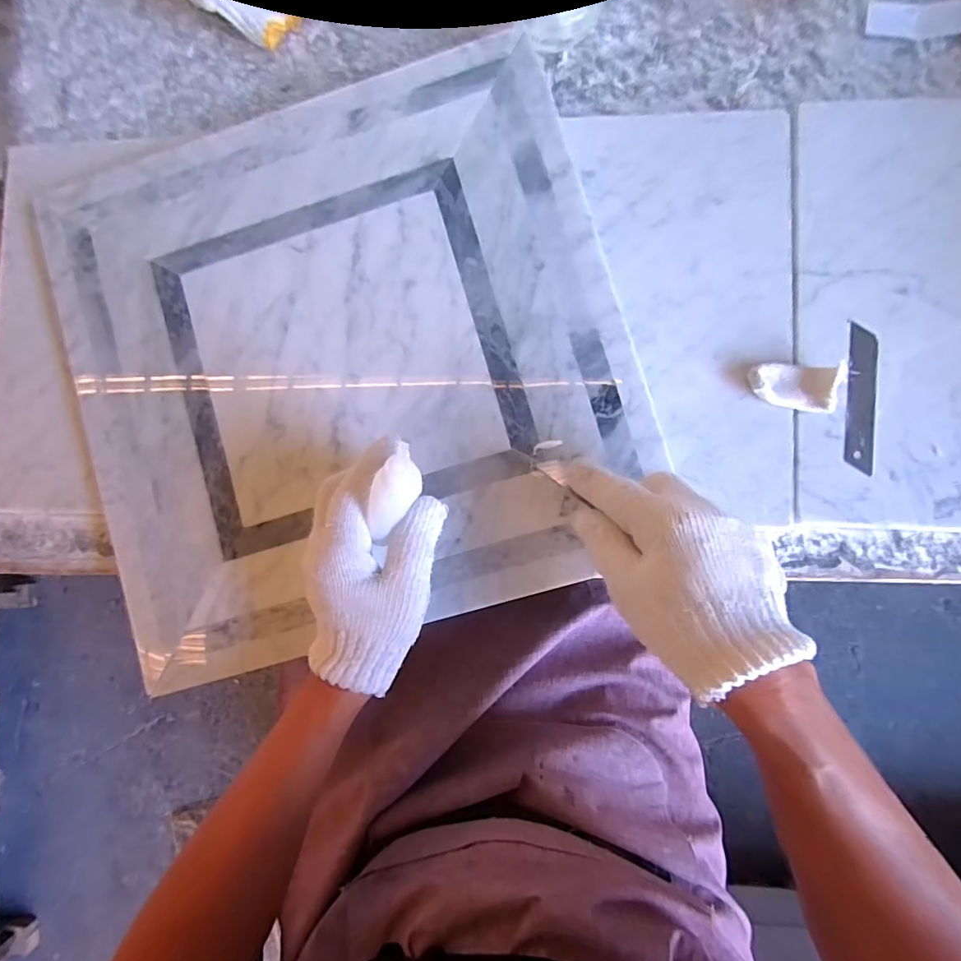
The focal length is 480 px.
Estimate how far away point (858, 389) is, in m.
0.329
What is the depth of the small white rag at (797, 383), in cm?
32.5
